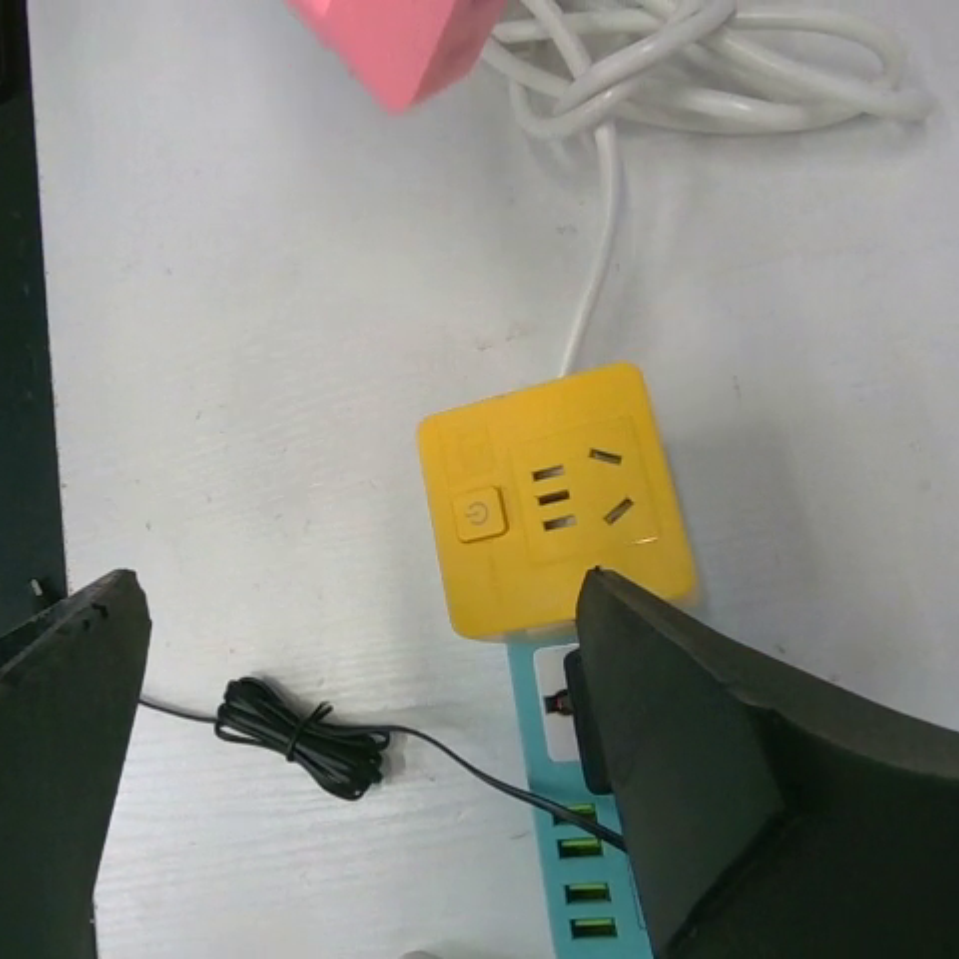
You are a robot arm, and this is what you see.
If someone said the yellow socket block @ [550, 494] is nearer the camera than the pink plug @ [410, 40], would they be wrong or right?
wrong
In a top-to-bottom list of what's in the photo, would the pink plug be placed after the yellow socket block @ [550, 494]?
no
